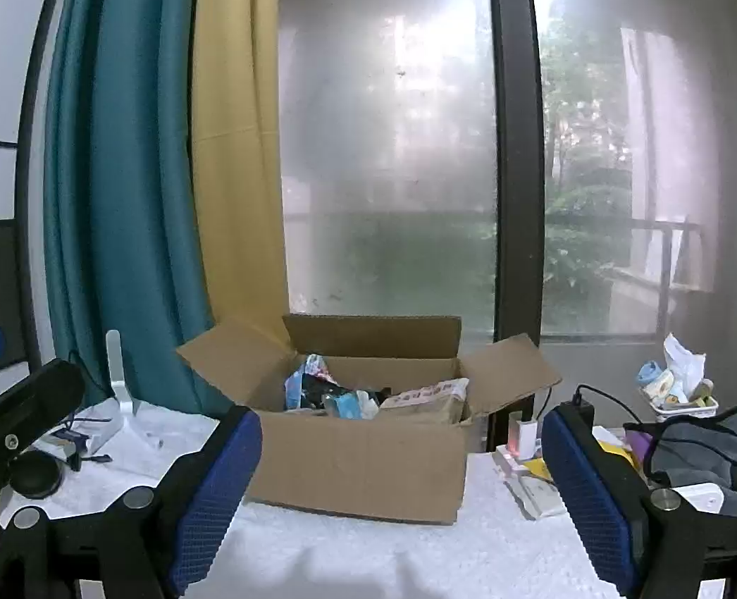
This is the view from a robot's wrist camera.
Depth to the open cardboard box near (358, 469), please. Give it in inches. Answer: ~17.8 inches
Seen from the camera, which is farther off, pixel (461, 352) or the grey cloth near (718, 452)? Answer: pixel (461, 352)
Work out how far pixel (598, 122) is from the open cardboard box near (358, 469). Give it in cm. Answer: ~62.9 centimeters
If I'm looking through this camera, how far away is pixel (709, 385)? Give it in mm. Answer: ~432 millimeters
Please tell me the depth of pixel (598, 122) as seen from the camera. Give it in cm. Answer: ~59.5 centimeters
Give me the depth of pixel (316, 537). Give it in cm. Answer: ~43.7 centimeters
